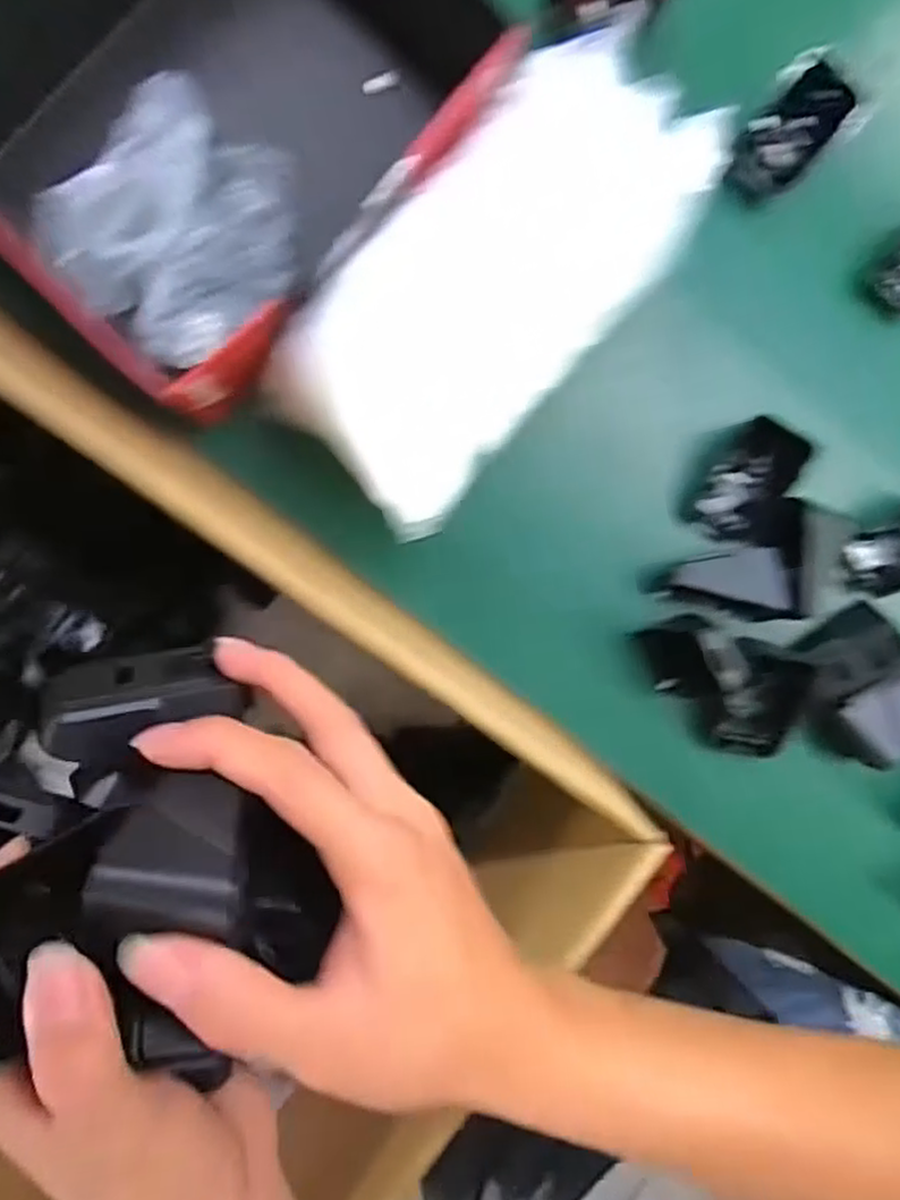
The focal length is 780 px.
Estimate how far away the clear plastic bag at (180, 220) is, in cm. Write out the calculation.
Edges: (273, 146), (108, 322)
Real size: about 12.7 cm
Apparent size = sqrt((273 - 108)^2 + (322 - 146)^2) = 241 px
Depth = focal length * real size / apparent size = 780 * 12.7 / 241 = 41.1 cm
